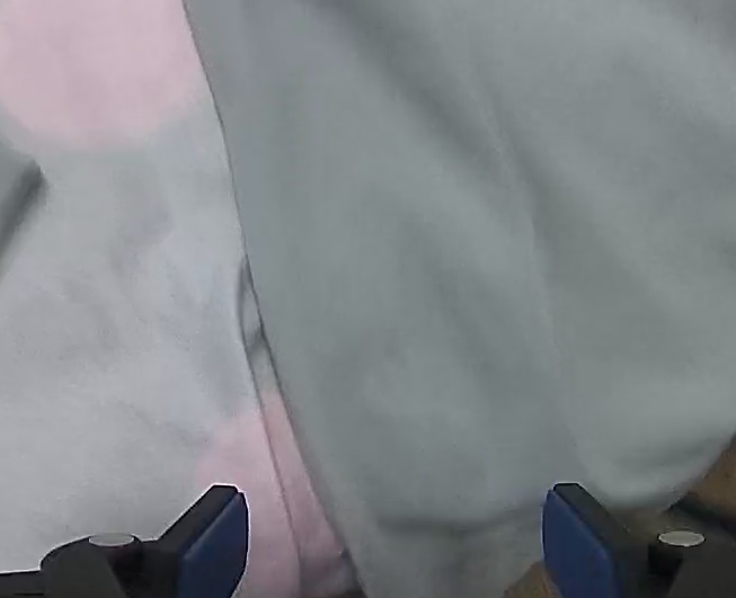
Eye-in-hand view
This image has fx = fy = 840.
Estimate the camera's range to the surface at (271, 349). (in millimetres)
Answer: approx. 213 millimeters
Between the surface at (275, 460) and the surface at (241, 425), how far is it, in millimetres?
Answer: approx. 13 millimeters
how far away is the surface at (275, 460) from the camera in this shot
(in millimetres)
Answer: approx. 215 millimeters
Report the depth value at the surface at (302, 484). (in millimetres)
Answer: approx. 216 millimeters
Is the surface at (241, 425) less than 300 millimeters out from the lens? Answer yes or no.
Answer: yes
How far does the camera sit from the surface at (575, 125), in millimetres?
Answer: approx. 244 millimeters
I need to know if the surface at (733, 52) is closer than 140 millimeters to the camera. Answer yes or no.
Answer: no
